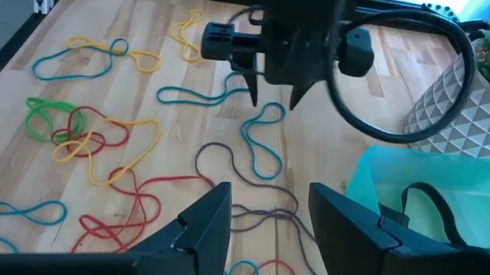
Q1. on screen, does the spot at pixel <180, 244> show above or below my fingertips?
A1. below

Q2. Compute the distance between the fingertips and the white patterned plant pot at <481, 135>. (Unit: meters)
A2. 0.297

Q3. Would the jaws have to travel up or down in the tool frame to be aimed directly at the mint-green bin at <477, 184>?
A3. down

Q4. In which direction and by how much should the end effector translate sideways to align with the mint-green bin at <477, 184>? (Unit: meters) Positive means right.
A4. +0.268

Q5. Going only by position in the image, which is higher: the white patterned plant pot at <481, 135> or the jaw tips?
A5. the white patterned plant pot at <481, 135>

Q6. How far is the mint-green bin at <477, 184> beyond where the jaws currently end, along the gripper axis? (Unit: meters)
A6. 0.203

